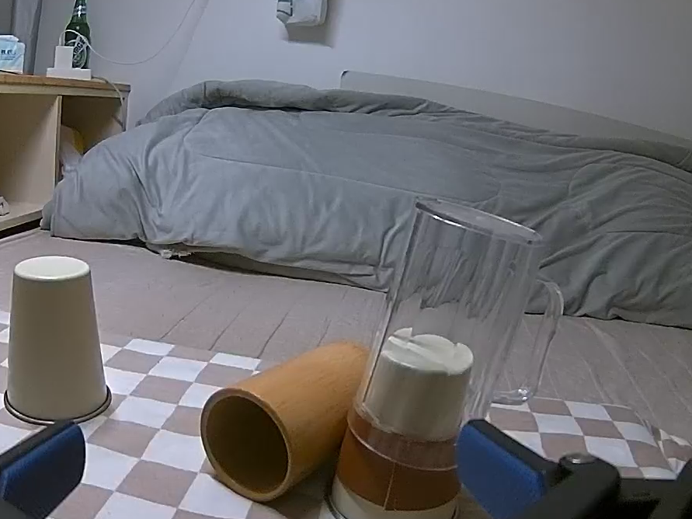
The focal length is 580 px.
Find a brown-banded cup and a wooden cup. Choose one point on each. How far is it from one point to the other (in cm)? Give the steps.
Brown-banded cup: at (408, 450), depth ≈ 28.9 cm
Wooden cup: at (282, 423), depth ≈ 30.4 cm
Offset in the image plane ≈ 6.7 cm
Depth offset = 30.4 - 28.9 = 1.5 cm
Total distance = √(offset in the image plane² + depth offset²) = √(6.7² + 1.5²) = 6.9 cm
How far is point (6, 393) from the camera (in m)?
0.403
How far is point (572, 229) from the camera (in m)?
1.046
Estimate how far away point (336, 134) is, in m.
1.192
